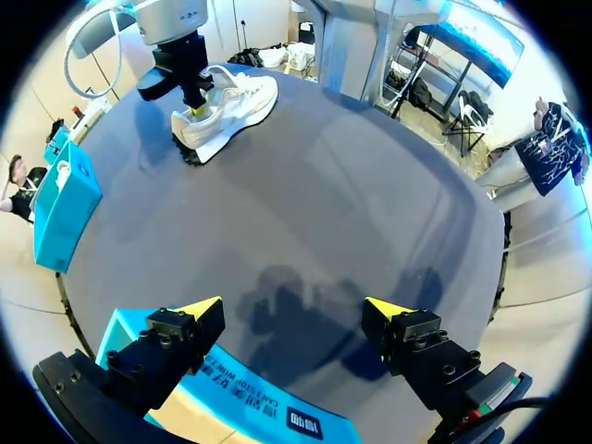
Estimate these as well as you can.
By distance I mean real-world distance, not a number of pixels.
A straight line from the spot at pixel [302, 114] to the spot at pixel [378, 293] would be 41.5 centimetres long.
The depth of the spot at pixel [367, 266] is 29.9 centimetres.
The distance from the camera to the spot at pixel [243, 265] is 29.8 centimetres.
The picture puts the spot at pixel [234, 153] at a depth of 37.0 centimetres.
In this image, the depth of the spot at pixel [302, 114] is roughly 41.2 centimetres.
The spot at pixel [367, 266] lies at a distance from the spot at pixel [234, 153] of about 33.3 centimetres.
The distance separating the spot at pixel [144, 133] and the spot at pixel [425, 332] is roughly 69.5 centimetres.
The spot at pixel [144, 133] appears at a camera distance of 40.9 centimetres.
